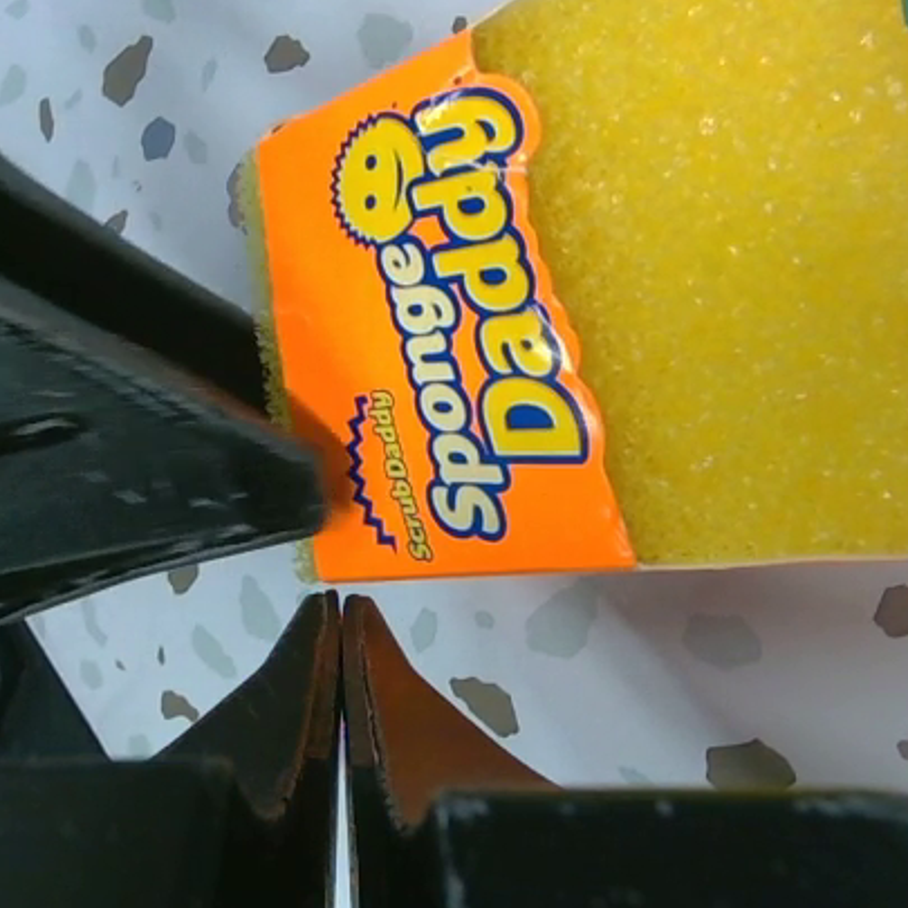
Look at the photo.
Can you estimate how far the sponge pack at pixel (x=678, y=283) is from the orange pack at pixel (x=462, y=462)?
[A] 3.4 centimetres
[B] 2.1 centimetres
A
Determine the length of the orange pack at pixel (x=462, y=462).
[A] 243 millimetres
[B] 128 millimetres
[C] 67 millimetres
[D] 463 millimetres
C
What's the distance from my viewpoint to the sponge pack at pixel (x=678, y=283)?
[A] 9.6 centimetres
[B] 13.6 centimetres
A
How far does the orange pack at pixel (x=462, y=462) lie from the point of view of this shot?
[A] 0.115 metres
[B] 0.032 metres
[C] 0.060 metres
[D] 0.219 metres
A
